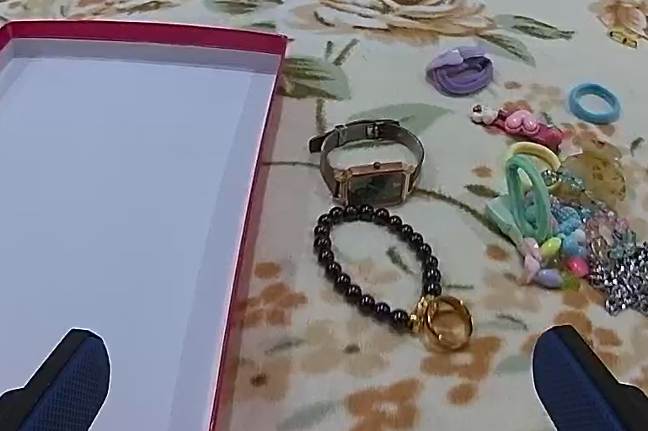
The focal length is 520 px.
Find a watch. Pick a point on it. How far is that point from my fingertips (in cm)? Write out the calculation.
Where the fingertips would meet: pixel (322, 319), depth ~ 13.1 cm
Watch: pixel (367, 183), depth ~ 26.1 cm
Ahead = object depth - fingertip depth = 26.1 - 13.1 = 13.0 cm
Right of the fingertips ~ 2.3 cm
Down from the fingertips ~ -3.5 cm
Total distance = sqrt(ahead**2 + right**2 + down**2) = sqrt(13.0**2 + 2.3**2 + (-3.5)**2) = 13.7 cm
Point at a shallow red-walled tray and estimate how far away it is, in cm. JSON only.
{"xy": [72, 183], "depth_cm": 25.5}
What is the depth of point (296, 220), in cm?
25.0
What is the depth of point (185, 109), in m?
0.304
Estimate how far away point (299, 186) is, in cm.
26.9
